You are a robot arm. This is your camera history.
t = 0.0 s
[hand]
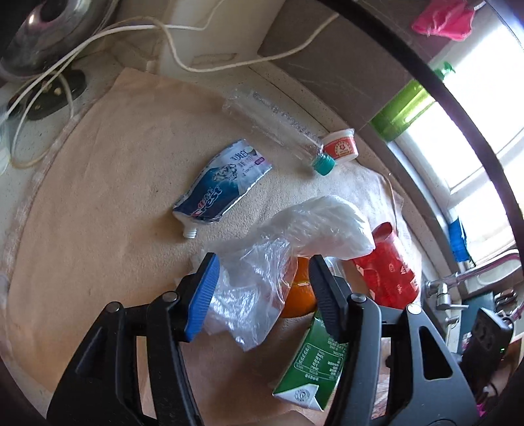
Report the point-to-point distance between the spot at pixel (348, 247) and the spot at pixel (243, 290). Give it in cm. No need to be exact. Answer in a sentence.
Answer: The spot at pixel (348, 247) and the spot at pixel (243, 290) sit about 10 centimetres from each other.
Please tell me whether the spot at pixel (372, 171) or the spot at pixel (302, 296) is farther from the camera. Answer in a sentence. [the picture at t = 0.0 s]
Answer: Between the spot at pixel (372, 171) and the spot at pixel (302, 296), the object deeper in the scene is the spot at pixel (372, 171).
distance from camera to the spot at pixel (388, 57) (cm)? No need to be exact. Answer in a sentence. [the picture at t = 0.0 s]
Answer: Looking through the camera, the spot at pixel (388, 57) is about 27 centimetres away.
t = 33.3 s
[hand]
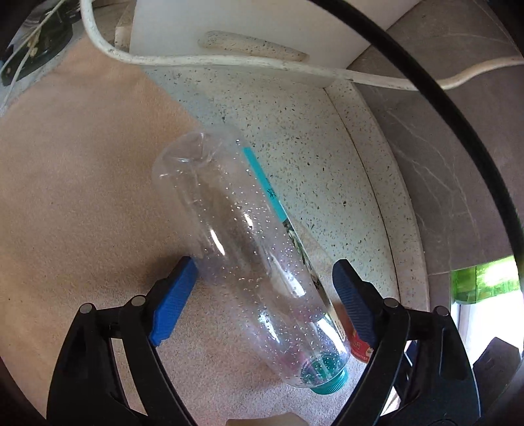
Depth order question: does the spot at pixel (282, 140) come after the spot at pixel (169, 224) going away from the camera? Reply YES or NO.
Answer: YES.
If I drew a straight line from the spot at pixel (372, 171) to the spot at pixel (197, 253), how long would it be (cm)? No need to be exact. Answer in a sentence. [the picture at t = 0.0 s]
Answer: In the real scene, the spot at pixel (372, 171) and the spot at pixel (197, 253) are separated by 40 centimetres, point to point.
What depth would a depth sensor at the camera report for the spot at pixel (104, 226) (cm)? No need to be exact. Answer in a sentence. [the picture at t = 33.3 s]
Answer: The z-distance from the camera to the spot at pixel (104, 226) is 9 centimetres.
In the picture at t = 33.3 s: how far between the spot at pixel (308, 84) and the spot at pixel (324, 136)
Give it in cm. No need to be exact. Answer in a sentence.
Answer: As the crow flies, the spot at pixel (308, 84) to the spot at pixel (324, 136) is 10 centimetres.
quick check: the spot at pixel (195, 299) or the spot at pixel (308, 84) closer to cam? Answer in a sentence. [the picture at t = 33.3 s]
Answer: Of the spot at pixel (195, 299) and the spot at pixel (308, 84), the lower depth value goes to the spot at pixel (195, 299).
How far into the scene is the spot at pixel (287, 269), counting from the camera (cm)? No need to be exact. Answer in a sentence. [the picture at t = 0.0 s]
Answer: The spot at pixel (287, 269) is at a depth of 16 centimetres.
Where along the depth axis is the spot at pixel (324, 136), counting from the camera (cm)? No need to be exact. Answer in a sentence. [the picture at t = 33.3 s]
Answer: The range from the camera to the spot at pixel (324, 136) is 23 centimetres.
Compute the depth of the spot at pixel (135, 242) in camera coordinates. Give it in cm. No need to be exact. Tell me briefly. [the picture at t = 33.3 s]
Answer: The depth of the spot at pixel (135, 242) is 10 centimetres.
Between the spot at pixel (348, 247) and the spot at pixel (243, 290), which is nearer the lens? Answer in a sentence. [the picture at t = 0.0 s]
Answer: Of the spot at pixel (243, 290) and the spot at pixel (348, 247), nearest the camera position is the spot at pixel (243, 290).
